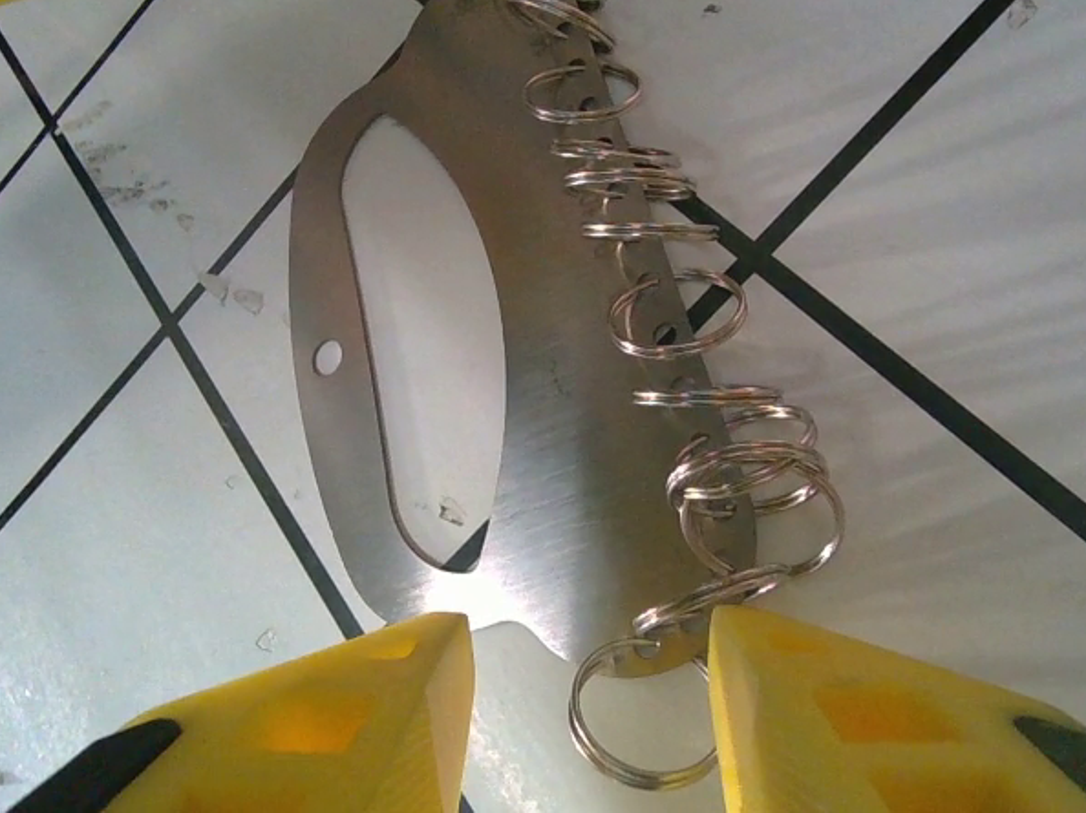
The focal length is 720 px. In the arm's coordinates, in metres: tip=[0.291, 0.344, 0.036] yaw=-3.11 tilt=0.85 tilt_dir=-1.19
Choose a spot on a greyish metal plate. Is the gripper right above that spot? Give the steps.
Greyish metal plate: at (585, 549)
Spot straight below the gripper: (645, 642)
Offset right in the image ≈ -0.011 m
Offset up in the image ≈ 0.015 m
Image right, in the arm's axes = (cos(yaw), sin(yaw)) = (cos(-3.11), sin(-3.11)) = (-1.000, -0.032)
Image up, in the arm's axes = (-sin(yaw), cos(yaw)) = (0.032, -1.000)
Move = offset right × image right + offset up × image up = -0.011 × (-1.000, -0.032) + 0.015 × (0.032, -1.000) = (0.011, -0.015) m
Goal = tip + move = (0.291, 0.344) + (0.011, -0.015) = (0.302, 0.329) m
Distance to move = √(0.011² + (-0.015)²) = 0.019 m
Lined up (within 0.02 m)? 0.019 < 0.02, so yes
